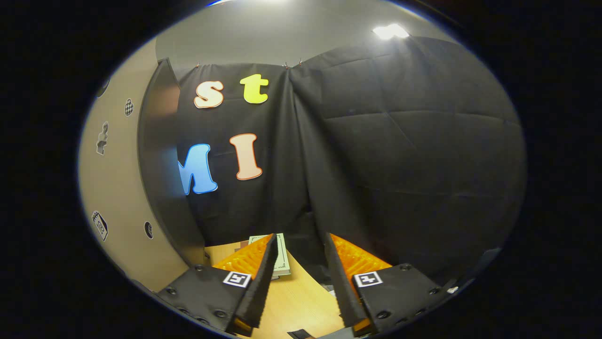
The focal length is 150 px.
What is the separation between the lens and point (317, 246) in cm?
96.8

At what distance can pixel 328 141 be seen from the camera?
0.82 meters

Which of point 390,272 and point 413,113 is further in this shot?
point 413,113

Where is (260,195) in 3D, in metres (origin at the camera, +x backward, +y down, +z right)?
(-0.917, 0.158, -0.260)

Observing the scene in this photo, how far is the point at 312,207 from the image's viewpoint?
0.93 meters

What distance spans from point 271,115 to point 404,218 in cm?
105.0

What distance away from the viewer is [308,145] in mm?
898

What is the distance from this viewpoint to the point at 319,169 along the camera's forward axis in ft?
2.86

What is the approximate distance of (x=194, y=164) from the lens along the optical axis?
0.65 meters

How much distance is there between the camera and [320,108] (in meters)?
0.79

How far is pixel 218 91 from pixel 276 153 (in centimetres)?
62.9

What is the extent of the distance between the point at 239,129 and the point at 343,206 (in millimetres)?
808

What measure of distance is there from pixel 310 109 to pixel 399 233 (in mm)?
946

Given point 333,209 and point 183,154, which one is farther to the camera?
point 333,209

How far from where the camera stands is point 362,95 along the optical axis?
59.3cm

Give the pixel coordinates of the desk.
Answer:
[296,301]

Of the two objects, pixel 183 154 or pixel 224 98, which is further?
pixel 224 98

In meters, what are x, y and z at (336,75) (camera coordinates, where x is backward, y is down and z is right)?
(-0.670, -0.632, 0.198)
